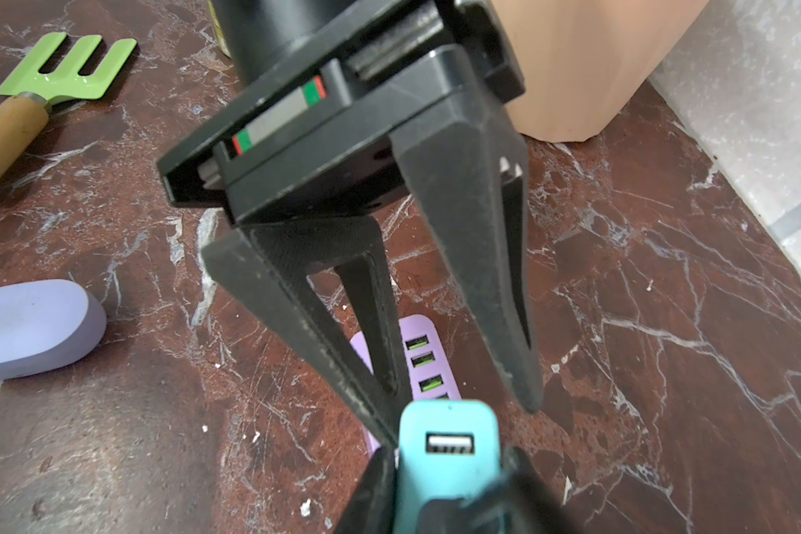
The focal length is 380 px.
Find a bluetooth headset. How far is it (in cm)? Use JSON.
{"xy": [17, 329], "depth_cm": 18.0}
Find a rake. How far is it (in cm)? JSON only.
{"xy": [28, 108], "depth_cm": 25.9}
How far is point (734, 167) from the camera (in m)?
0.42
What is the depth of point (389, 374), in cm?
13.1
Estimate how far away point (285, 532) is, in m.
0.18
